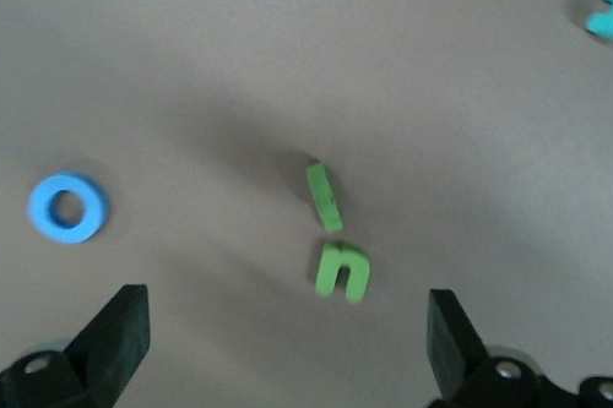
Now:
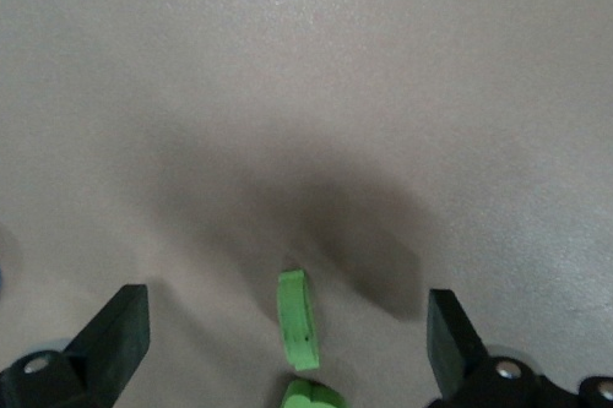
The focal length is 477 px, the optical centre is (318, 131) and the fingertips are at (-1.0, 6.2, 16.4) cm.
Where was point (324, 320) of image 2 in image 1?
[341, 196]
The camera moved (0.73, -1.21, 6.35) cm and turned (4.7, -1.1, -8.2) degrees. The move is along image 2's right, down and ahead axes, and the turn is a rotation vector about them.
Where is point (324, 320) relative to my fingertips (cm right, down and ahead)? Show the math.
Match in image 1: (341, 196)
Lens distortion: small
Without the rotation = (341, 196) rotated by (-4.7, 1.1, 8.2) degrees = (338, 240)
Parallax in y = 240 - 320 = -80 px
Pixels from centre = 240 - 131 = 109 px
Depth = (focal length · move down - pixels from centre · move ahead) / parallax = (477 · (-1.21) - 109 · 6.35) / (-80) = (-577.17 - 692.15) / (-80) = -1269.32 / (-80) = 15.9 cm
Right of the camera = (x - centre x) · depth / focal length = (324 - 318) · 15.9 / 477 = 0.2 cm
Down from the camera = (y - centre y) · depth / focal length = (320 - 131) · 15.9 / 477 = 6.3 cm
Offset = (right, down, depth) - fingertips = (0.2, 6.3, 15.9) - (-1.0, 6.2, 16.4) = (1.2, 0.1, -0.5) cm
Would closing now pinch that exact spot? yes
